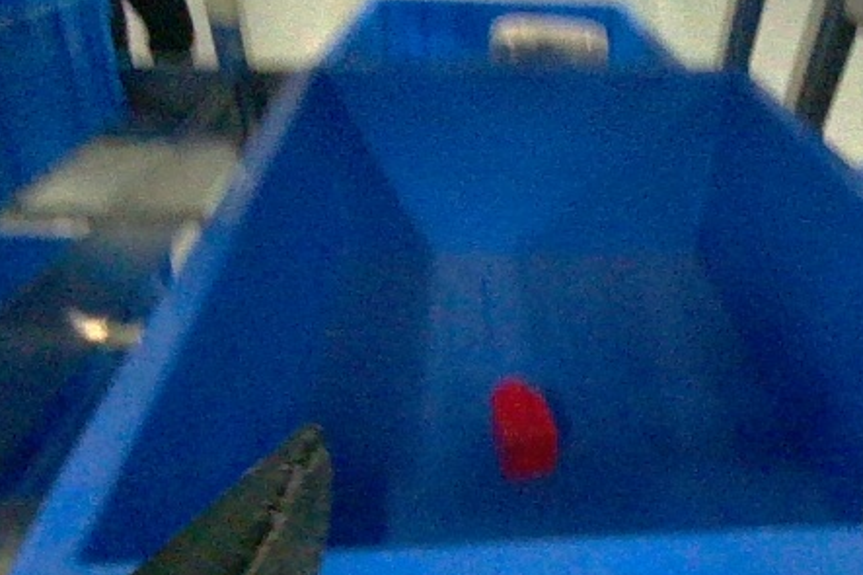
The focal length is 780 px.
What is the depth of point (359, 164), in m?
0.624
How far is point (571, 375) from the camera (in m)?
0.547
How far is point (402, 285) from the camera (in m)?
0.633
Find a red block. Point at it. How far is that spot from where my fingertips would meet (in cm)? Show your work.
Where the fingertips would meet: at (589, 457), depth ≈ 10.1 cm
Red block: at (523, 429), depth ≈ 45.0 cm
Ahead = object depth - fingertip depth = 45.0 - 10.1 = 34.9 cm
Right of the fingertips ≈ -0.8 cm
Down from the fingertips ≈ 6.3 cm
Distance = √(ahead² + right² + down²) = √(34.9² + (-0.8)² + 6.3²) = 35.5 cm
